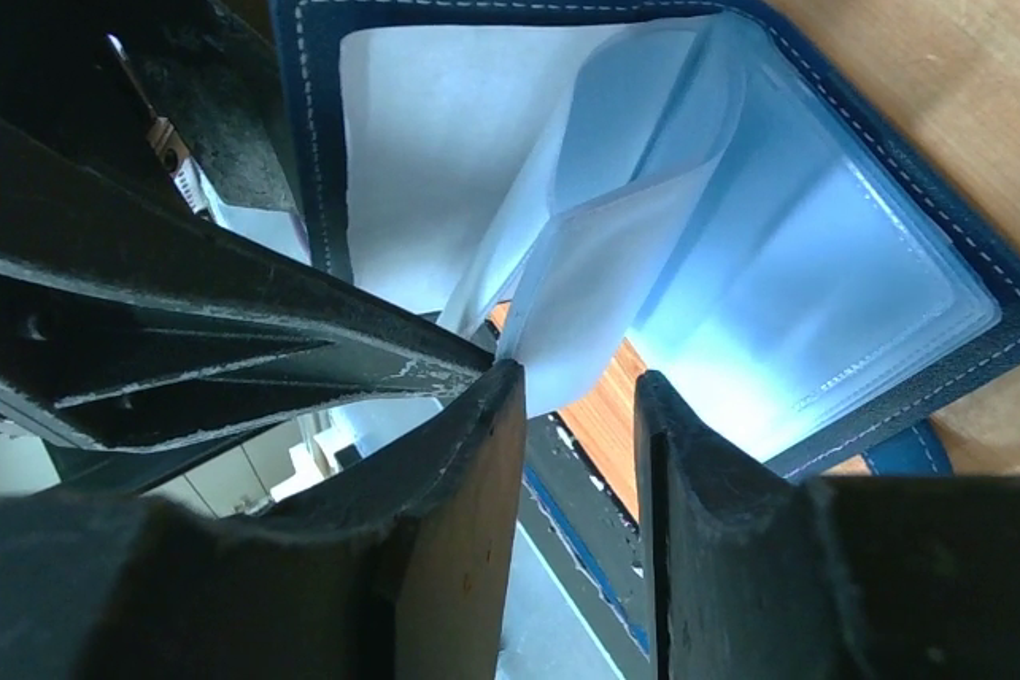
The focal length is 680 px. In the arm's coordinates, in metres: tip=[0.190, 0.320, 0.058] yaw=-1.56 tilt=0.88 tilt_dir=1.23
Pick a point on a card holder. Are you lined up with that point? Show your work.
Card holder: pixel (731, 291)
Where the gripper would land if lowered straight down: (701, 306)
Offset right in the picture ~ 0.009 m
Offset up in the picture ~ 0.010 m
Picture right, in the arm's axes = (cos(yaw), sin(yaw)) = (cos(-1.56), sin(-1.56)) = (0.011, -1.000)
Picture up, in the arm's axes = (-sin(yaw), cos(yaw)) = (1.000, 0.011)
Move = offset right * picture right + offset up * picture up = 0.009 * (0.011, -1.000) + 0.010 * (1.000, 0.011) = (0.010, -0.009) m
Target = tip + move = (0.190, 0.320) + (0.010, -0.009) = (0.200, 0.311) m
Length of the move = sqrt(0.010**2 + (-0.009)**2) = 0.013 m
Lined up (within 0.02 m)? 0.013 < 0.02, so yes
